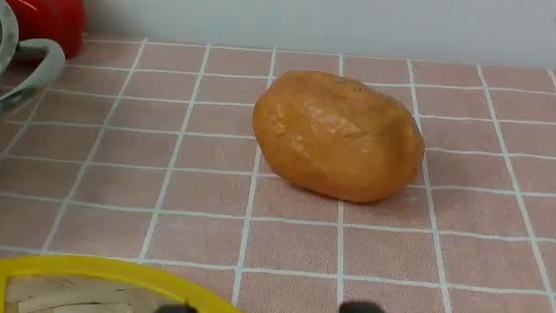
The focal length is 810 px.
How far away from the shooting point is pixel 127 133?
1.541 feet

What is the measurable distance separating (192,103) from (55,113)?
0.276ft

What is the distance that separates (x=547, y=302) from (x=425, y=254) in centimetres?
5.6

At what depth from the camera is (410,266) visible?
14.57 inches

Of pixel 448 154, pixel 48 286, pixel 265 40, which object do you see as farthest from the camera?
pixel 265 40

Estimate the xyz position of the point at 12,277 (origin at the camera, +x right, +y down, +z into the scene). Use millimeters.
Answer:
(-112, 51, 338)

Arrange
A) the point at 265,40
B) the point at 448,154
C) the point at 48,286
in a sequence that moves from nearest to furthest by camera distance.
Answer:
the point at 48,286 < the point at 448,154 < the point at 265,40

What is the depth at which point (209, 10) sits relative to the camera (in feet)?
1.882

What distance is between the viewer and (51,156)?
44.6 centimetres

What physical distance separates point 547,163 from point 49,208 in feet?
0.875

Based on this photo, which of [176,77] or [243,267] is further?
[176,77]

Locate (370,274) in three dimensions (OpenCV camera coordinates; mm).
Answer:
(41, 53, 364)

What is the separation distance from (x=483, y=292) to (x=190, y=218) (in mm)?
142

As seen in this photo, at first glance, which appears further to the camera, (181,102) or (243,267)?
(181,102)

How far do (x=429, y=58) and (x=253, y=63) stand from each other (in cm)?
12.7

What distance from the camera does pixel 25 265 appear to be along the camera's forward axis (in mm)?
345

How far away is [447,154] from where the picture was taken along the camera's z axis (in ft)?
1.497

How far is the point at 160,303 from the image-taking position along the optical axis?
326 millimetres

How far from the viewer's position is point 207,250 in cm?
37.7

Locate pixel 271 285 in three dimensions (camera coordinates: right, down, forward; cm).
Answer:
(-0.3, 5.7, 35.6)

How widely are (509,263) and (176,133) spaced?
0.200 meters

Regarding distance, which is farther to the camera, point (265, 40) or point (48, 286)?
point (265, 40)

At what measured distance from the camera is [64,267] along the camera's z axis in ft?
1.133
